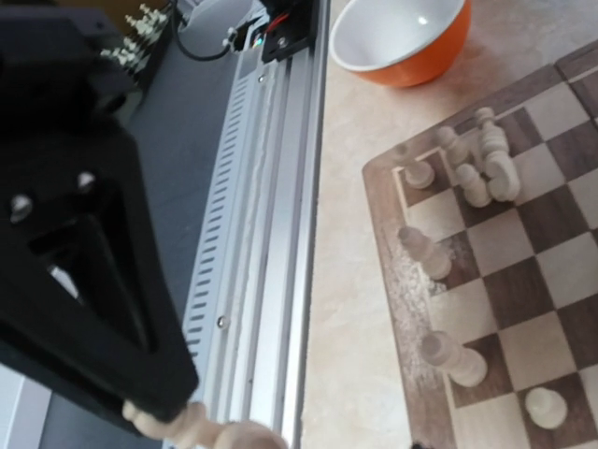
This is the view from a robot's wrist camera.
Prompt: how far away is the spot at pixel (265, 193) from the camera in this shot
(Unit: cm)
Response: 41.9cm.

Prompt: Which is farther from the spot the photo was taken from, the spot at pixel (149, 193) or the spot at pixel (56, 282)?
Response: The spot at pixel (149, 193).

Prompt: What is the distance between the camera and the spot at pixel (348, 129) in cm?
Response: 39.2cm.

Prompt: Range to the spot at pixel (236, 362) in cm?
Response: 34.8cm.

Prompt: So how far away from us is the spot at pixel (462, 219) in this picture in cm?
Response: 25.9cm.

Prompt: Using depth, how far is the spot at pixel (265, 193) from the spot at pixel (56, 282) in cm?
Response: 31.7cm.

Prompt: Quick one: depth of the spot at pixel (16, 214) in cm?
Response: 10.5cm.

